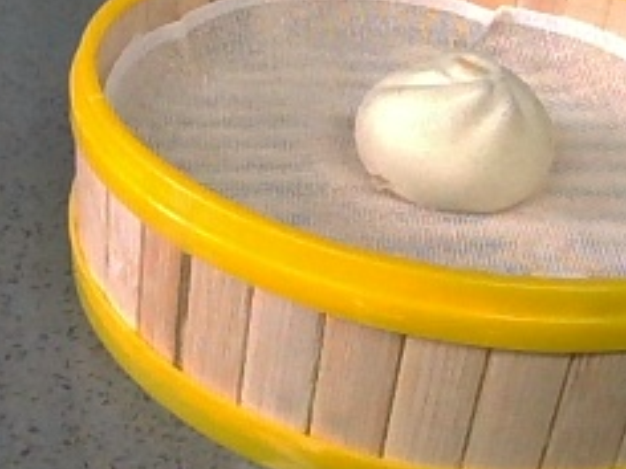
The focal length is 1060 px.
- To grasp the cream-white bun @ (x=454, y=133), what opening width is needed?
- Approx. 53 millimetres.
